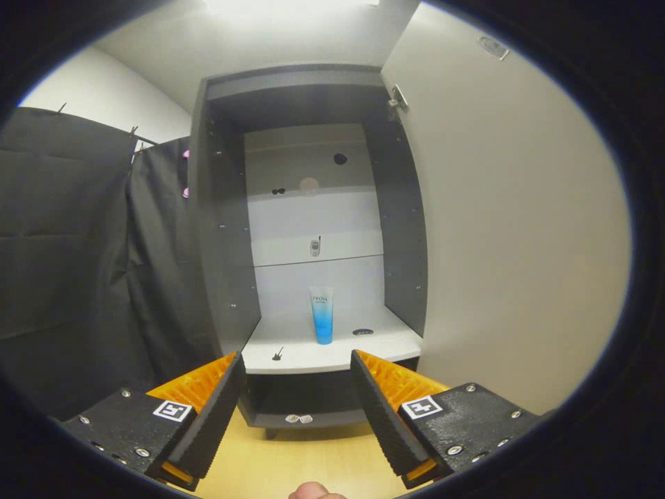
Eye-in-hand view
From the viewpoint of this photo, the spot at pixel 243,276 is 46.4cm away.
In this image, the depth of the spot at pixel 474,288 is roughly 23.1cm.
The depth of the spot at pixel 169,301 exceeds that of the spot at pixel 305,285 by 18.0cm.
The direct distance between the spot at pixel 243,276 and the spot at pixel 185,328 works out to 61.0cm.
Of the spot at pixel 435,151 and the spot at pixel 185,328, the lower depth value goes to the spot at pixel 435,151.
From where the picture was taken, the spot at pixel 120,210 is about 71.2cm away.
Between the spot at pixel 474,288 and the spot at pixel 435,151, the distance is 20.8cm.
